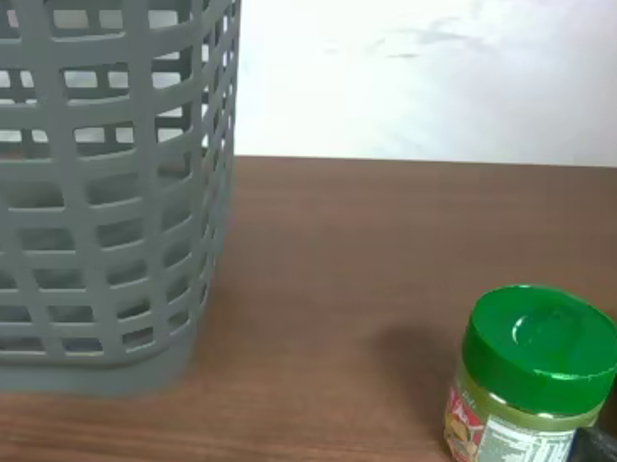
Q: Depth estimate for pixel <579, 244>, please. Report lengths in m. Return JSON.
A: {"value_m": 0.472}
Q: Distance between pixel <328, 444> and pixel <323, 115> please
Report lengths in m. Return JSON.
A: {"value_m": 0.389}
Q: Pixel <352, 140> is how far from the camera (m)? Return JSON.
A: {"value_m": 0.607}
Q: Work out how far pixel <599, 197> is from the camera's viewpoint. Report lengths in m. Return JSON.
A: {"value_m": 0.550}
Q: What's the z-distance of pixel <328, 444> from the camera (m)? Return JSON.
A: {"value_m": 0.284}
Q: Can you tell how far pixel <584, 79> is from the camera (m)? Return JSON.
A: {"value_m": 0.569}
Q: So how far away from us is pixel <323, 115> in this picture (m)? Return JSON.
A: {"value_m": 0.592}
